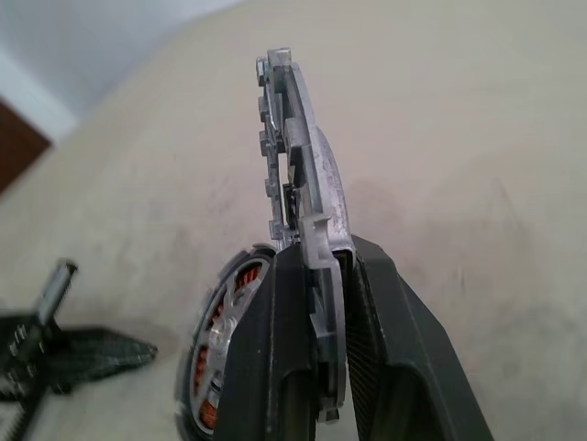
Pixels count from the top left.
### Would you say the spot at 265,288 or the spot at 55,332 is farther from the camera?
The spot at 55,332 is further away.

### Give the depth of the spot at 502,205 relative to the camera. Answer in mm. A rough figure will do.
The camera is 185 millimetres from the spot at 502,205.

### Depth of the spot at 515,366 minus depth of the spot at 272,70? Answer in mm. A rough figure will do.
My estimate is 30 millimetres.

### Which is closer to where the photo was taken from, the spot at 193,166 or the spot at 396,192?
The spot at 396,192.

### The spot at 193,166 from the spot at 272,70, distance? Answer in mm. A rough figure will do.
That's roughly 273 millimetres.

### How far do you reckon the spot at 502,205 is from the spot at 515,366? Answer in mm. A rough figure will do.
Estimated: 81 millimetres.

